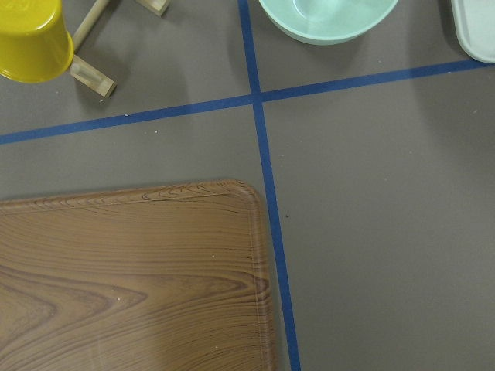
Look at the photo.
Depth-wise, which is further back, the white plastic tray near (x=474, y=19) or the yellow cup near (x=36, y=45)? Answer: My answer is the white plastic tray.
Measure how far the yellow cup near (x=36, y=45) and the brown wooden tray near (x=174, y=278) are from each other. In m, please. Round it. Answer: They're about 0.24 metres apart.
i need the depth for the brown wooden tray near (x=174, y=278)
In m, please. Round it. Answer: About 0.36 metres.
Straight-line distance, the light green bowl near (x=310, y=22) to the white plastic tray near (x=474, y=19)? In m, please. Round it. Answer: It's about 0.16 metres.
